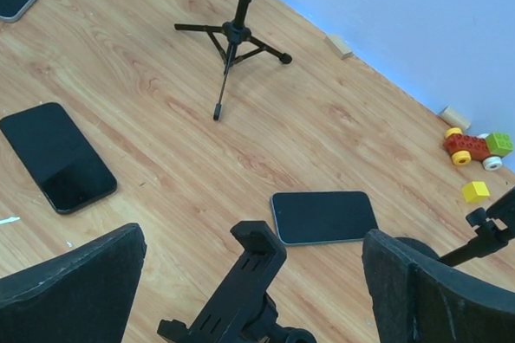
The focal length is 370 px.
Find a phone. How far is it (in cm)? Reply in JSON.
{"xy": [67, 169], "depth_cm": 41.9}
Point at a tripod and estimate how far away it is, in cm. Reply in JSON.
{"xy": [238, 35], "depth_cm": 51.4}
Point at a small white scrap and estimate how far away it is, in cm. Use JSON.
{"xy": [11, 219], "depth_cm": 38.2}
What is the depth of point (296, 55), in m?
0.64
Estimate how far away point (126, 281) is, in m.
0.13
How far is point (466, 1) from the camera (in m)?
0.55
